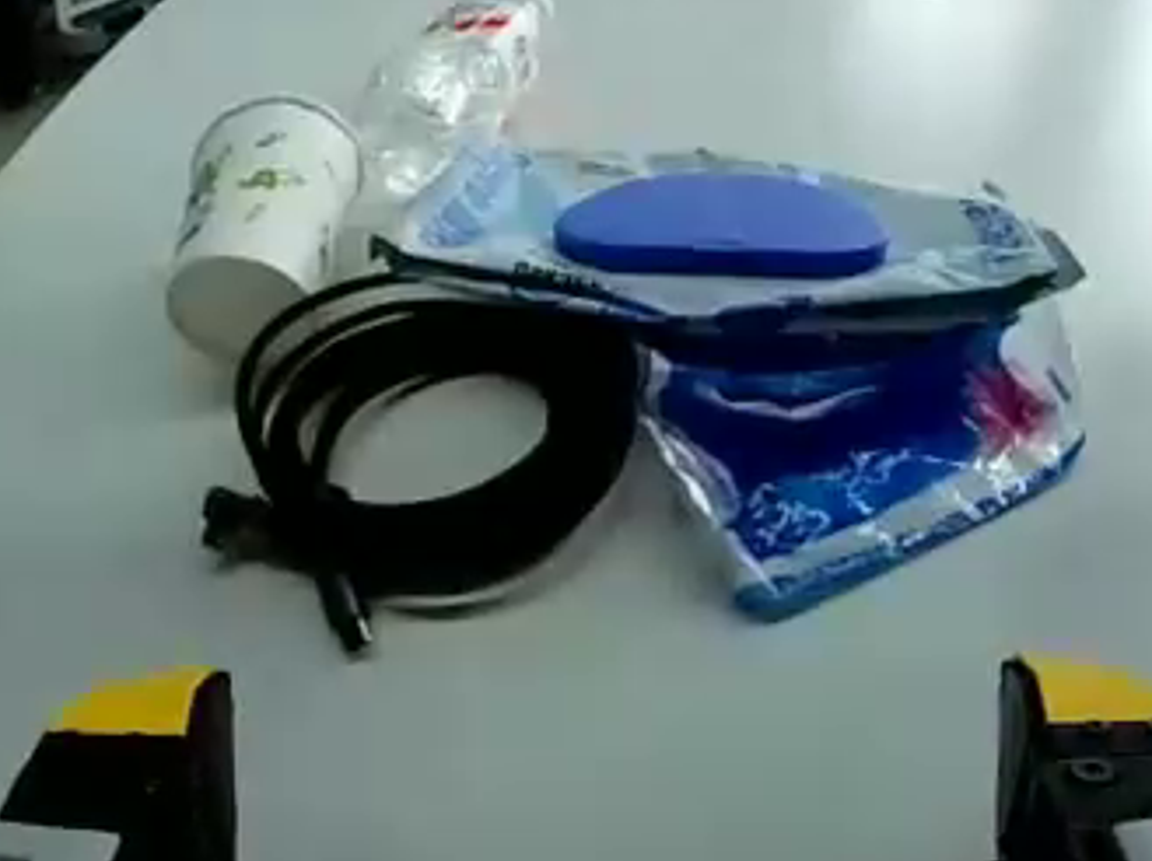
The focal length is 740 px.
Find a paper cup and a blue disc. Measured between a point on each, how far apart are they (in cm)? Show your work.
Paper cup: pixel (281, 162), depth: about 22.7 cm
Blue disc: pixel (702, 218), depth: about 24.1 cm
Difference across the image: about 14.3 cm
Depth difference = 24.1 - 22.7 = 1.4 cm
Total distance = sqrt(difference across the image^2 + depth difference^2) = sqrt(14.3^2 + 1.4^2) = 14.4 cm
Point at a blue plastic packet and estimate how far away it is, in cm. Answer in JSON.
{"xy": [824, 477], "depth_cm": 19.8}
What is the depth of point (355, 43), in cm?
44.9
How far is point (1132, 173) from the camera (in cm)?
34.4
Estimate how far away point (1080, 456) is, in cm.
20.8
